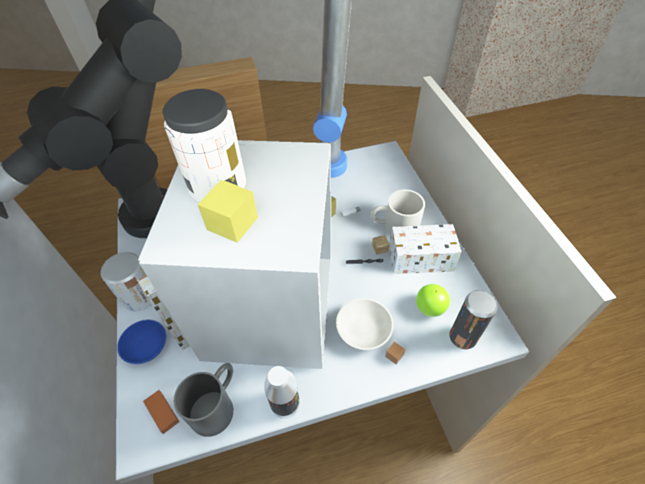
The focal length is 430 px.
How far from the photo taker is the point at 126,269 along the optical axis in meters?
0.80

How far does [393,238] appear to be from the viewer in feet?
2.95

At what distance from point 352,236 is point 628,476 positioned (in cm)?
133.6

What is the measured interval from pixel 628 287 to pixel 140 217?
201.8 cm

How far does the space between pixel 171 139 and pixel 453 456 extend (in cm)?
144.6

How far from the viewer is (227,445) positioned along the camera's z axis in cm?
70.9

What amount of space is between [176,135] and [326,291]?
0.47 meters

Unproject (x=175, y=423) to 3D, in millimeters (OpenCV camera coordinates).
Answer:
(-250, 308, 723)

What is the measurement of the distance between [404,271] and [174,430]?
52.9 cm

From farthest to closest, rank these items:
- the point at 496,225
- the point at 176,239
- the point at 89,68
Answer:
1. the point at 496,225
2. the point at 89,68
3. the point at 176,239

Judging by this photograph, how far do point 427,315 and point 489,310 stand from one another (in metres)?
0.14

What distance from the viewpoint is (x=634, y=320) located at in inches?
70.58

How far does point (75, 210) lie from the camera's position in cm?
224.5

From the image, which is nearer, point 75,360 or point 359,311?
point 359,311

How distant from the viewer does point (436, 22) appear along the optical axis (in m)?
2.56

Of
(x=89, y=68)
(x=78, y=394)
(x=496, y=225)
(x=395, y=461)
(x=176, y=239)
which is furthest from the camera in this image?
(x=395, y=461)

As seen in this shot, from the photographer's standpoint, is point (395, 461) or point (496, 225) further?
point (395, 461)

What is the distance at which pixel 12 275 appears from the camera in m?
0.92

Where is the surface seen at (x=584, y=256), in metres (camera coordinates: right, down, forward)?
(1.236, 0.066, 2.003)

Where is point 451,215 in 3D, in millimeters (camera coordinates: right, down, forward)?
(331, -67, 1094)

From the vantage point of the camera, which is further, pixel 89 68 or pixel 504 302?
pixel 504 302

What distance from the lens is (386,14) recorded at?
2556 millimetres

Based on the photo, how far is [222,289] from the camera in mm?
587
